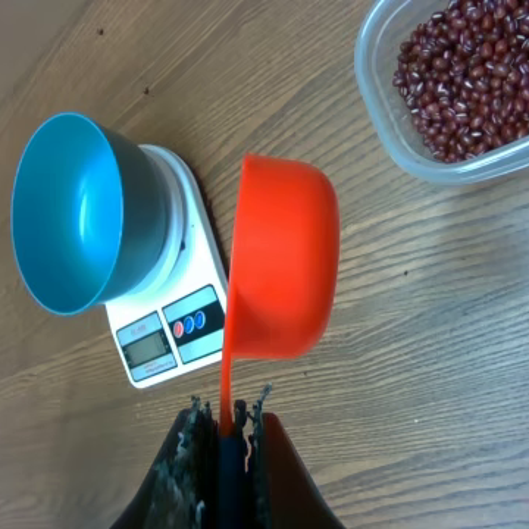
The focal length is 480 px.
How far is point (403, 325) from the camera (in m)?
0.324
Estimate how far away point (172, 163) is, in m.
0.425
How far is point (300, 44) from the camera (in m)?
0.373
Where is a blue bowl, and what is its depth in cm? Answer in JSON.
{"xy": [90, 210], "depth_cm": 46.7}
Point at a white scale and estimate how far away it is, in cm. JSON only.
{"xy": [168, 315], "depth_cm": 43.4}
